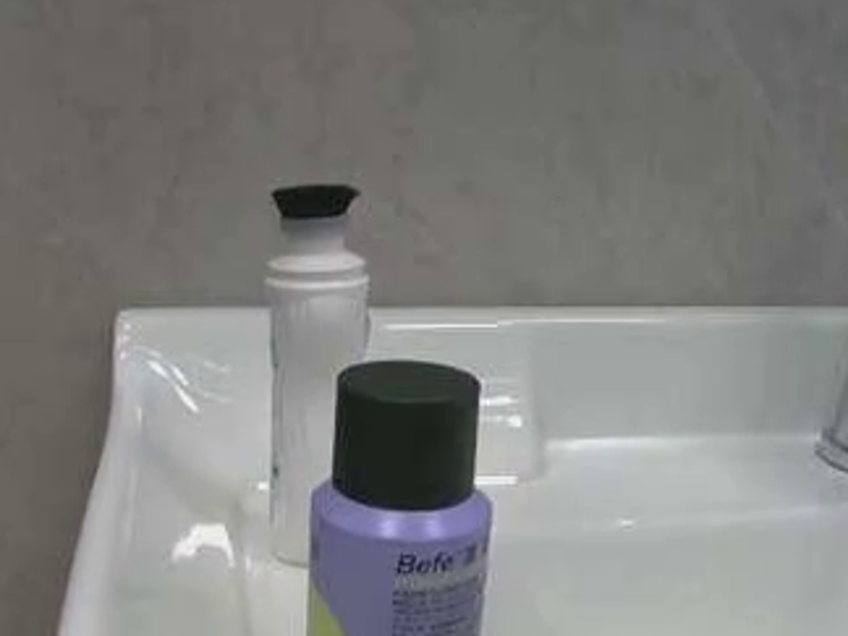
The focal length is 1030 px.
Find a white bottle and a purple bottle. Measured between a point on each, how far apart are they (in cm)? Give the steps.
White bottle: at (318, 375), depth ≈ 39.0 cm
Purple bottle: at (396, 579), depth ≈ 24.0 cm
Offset in the image plane ≈ 6.3 cm
Depth offset = 39.0 - 24.0 = 15.0 cm
Distance = √(offset in the image plane² + depth offset²) = √(6.3² + 15.0²) = 16.3 cm
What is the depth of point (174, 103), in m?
0.503
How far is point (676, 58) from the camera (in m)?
0.527
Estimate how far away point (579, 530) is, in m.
0.482
